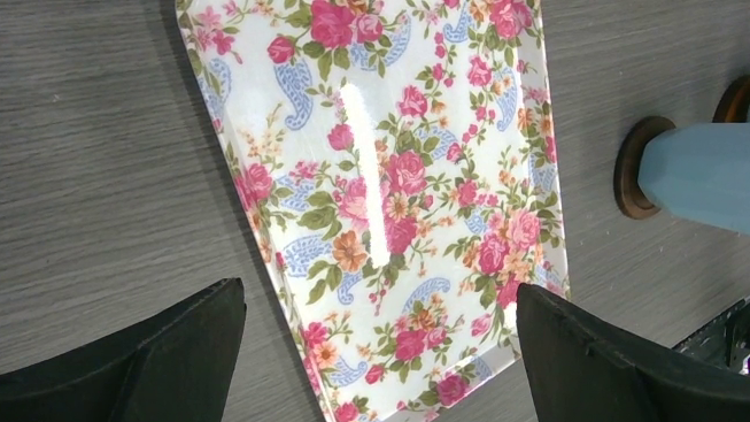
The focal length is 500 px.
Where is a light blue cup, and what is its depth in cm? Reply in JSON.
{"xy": [736, 176], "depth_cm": 34.3}
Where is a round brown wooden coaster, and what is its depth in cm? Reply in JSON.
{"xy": [639, 209], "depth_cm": 43.4}
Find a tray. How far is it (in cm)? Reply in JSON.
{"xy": [368, 60], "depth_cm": 27.0}
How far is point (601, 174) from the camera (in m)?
0.406
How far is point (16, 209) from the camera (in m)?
0.206
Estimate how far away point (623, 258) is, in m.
0.450
